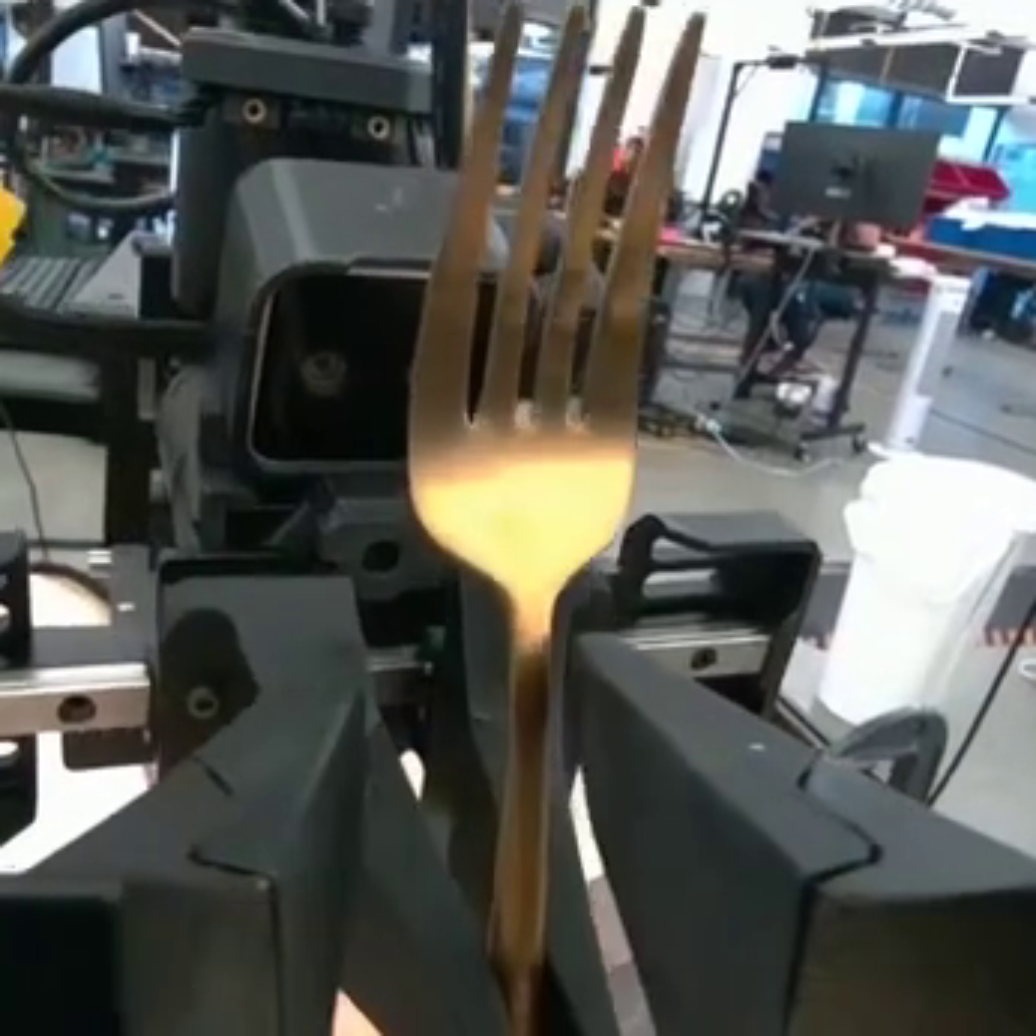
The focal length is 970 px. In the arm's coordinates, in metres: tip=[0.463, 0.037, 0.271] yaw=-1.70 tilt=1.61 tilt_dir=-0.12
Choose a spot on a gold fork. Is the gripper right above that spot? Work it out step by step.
Gold fork: pixel (546, 411)
Spot straight below the gripper: (440, 904)
Offset right in the picture: about 0.005 m
Offset up in the picture: about 0.018 m
Picture right, in the arm's axes = (cos(yaw), sin(yaw)) = (cos(-1.70), sin(-1.70)) = (-0.129, -0.992)
Picture up, in the arm's axes = (-sin(yaw), cos(yaw)) = (0.992, -0.129)
Move = offset right * picture right + offset up * picture up = 0.005 * (-0.129, -0.992) + 0.018 * (0.992, -0.129) = (0.017, -0.007) m
Target = tip + move = (0.463, 0.037) + (0.017, -0.007) = (0.480, 0.030) m
Length of the move = sqrt(0.017^2 + (-0.007)^2) = 0.018 m
Lined up (within 0.02 m)? 0.018 < 0.02, so yes
